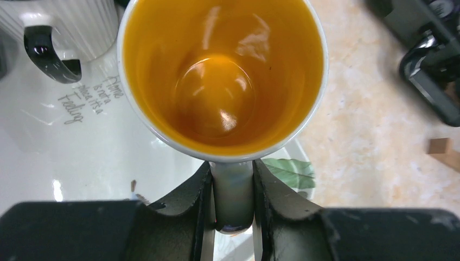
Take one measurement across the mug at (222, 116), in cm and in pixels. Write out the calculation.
True size: about 6.9 cm
Endpoints: (139, 116), (311, 116)
Apparent size = 311 - 139 = 172 px
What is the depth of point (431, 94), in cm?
31.8
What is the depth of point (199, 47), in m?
0.140
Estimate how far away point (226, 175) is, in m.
0.112
